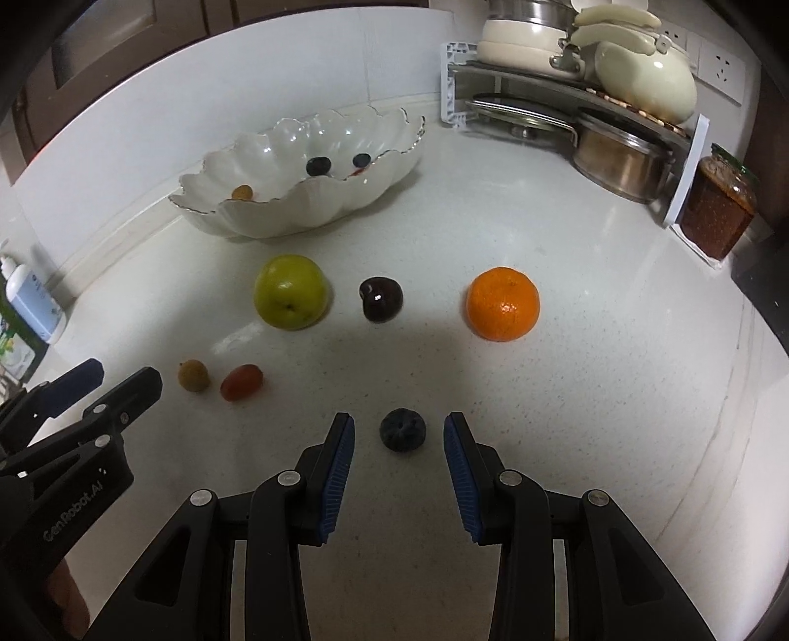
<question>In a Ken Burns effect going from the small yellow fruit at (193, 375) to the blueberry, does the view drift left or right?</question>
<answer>Right.</answer>
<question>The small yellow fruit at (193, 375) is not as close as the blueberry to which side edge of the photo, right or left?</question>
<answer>Right.</answer>
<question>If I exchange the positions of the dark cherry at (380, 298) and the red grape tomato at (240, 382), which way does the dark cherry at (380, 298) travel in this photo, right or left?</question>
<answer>Left.</answer>
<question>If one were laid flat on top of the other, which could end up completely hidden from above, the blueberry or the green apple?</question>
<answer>The blueberry.</answer>
